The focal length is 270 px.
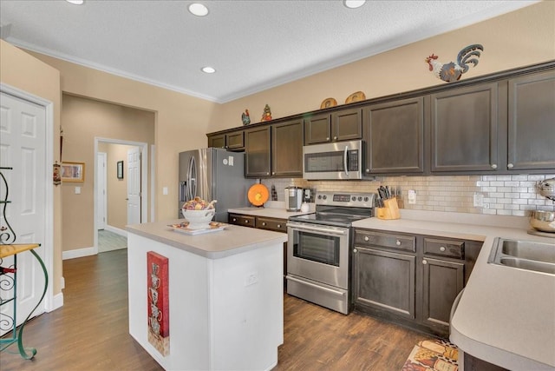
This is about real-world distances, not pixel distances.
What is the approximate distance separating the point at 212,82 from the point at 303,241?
2855 mm

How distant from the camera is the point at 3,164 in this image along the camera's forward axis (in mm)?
2330

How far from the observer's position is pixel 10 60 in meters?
2.32

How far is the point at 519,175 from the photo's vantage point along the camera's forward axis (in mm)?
2195

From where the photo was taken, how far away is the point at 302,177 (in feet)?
11.5

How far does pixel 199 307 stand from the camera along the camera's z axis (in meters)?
1.56

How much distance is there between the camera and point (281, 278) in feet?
6.27

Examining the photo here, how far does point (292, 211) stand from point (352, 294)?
132 centimetres

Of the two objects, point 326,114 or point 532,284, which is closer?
point 532,284

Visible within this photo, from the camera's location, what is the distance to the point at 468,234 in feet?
6.86

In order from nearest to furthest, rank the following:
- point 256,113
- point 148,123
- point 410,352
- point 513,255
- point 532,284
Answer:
1. point 532,284
2. point 513,255
3. point 410,352
4. point 256,113
5. point 148,123

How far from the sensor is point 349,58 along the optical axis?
11.0 feet

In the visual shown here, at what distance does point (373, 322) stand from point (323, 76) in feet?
9.78

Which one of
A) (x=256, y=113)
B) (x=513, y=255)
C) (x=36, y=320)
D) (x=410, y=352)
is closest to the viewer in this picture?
(x=513, y=255)

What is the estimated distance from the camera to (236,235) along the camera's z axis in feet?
6.09

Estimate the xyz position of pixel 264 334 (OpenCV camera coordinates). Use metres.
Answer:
(-0.08, 0.99, 1.81)

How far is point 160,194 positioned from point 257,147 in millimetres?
1717

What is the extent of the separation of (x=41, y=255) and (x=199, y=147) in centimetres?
273

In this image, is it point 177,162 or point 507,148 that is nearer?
point 507,148

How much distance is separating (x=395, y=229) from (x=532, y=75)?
1.54 meters

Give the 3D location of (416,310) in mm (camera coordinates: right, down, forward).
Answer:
(1191, 1068, 2338)

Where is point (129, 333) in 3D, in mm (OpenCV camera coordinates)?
(-1248, 1244, 2307)

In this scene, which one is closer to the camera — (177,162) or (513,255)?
(513,255)
